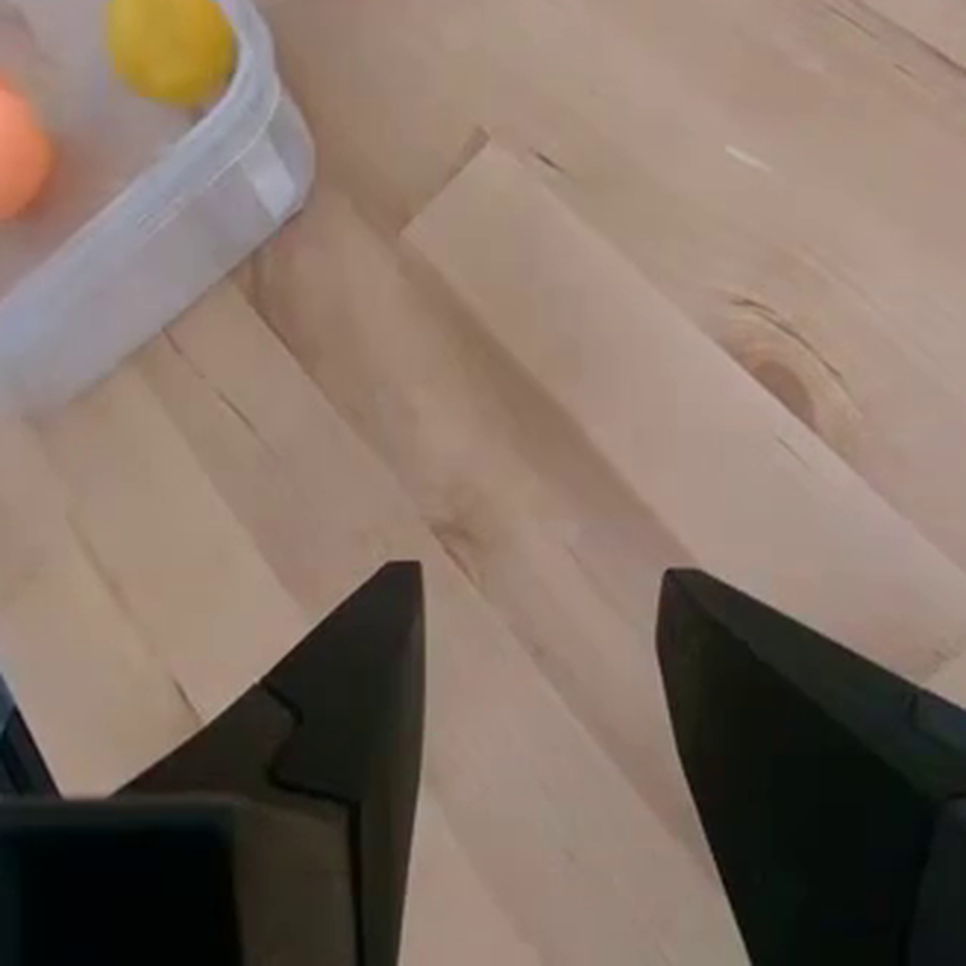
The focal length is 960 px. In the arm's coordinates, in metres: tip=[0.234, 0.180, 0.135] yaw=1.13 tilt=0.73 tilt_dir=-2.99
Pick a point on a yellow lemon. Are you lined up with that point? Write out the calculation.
Yellow lemon: at (165, 24)
Where the gripper would land, going straight down: (737, 641)
Error right in the picture ≈ -0.156 m
Error up in the picture ≈ 0.194 m
Picture right, in the arm's axes = (cos(yaw), sin(yaw)) = (cos(1.13), sin(1.13)) = (0.427, 0.904)
Picture up, in the arm's axes = (-sin(yaw), cos(yaw)) = (-0.904, 0.427)
Move = error right × picture right + error up × picture up = -0.156 × (0.427, 0.904) + 0.194 × (-0.904, 0.427) = (-0.242, -0.058) m
Goal = tip + move = (0.234, 0.180) + (-0.242, -0.058) = (-0.008, 0.122) m
Distance to move = √((-0.242)² + (-0.058)²) = 0.249 m
Lined up (within 0.02 m)? 0.249 ≥ 0.02, so no
